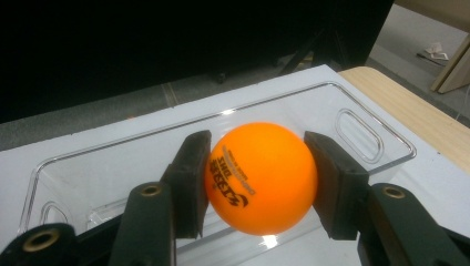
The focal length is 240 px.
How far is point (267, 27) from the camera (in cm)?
114.5
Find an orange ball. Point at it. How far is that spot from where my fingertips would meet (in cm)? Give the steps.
Where the fingertips would meet: pixel (253, 147), depth ~ 11.2 cm
Orange ball: pixel (259, 177), depth ~ 7.4 cm
Forward = object depth - fingertip depth = 7.4 - 11.2 = -3.8 cm
Right of the fingertips ~ -0.1 cm
Down from the fingertips ~ 0.7 cm
Total distance = sqrt(forward**2 + right**2 + down**2) = sqrt((-3.8)**2 + (-0.1)**2 + 0.7**2) = 3.9 cm
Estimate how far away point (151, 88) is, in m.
1.411
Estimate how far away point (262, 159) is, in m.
0.076
